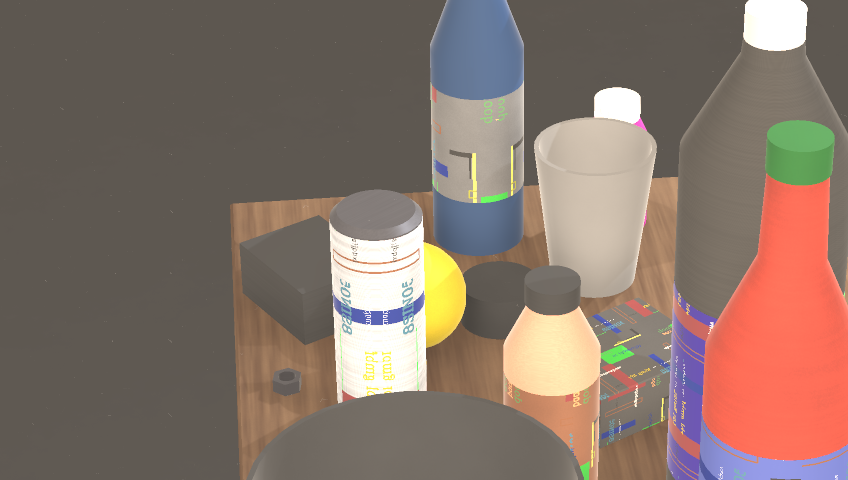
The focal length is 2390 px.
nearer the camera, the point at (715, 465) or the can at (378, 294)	the point at (715, 465)
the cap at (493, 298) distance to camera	5 ft
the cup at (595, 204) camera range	5 ft
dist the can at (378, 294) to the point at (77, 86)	8 ft
